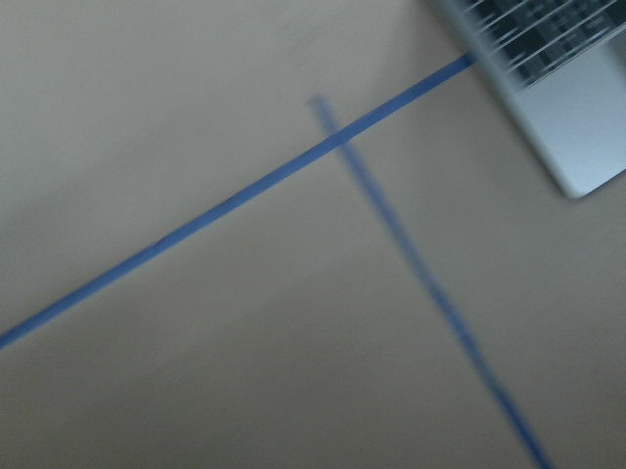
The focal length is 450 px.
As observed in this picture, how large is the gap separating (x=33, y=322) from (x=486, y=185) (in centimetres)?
37.4

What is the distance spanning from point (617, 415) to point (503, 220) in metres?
0.179

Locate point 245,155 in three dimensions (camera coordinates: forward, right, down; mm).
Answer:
(357, -54, -64)

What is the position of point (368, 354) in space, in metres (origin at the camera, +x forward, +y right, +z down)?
(0.359, 0.043, 0.092)

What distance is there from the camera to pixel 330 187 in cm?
35.7

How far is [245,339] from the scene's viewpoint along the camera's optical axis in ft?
1.181

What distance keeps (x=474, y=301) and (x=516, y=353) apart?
0.053 meters

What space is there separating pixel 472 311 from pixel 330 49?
0.233 meters

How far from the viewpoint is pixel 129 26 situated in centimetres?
35.7

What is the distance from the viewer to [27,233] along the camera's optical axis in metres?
0.361

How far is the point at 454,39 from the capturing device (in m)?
0.354

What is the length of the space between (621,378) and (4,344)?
49.0 cm

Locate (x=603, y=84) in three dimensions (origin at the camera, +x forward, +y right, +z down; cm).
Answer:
(35.1, 22.4, -11.9)

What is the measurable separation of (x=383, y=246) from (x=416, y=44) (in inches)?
6.28

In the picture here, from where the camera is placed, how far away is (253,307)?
35.9 cm

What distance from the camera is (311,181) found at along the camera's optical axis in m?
0.357

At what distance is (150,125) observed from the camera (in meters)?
0.358

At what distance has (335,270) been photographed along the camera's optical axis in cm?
35.8
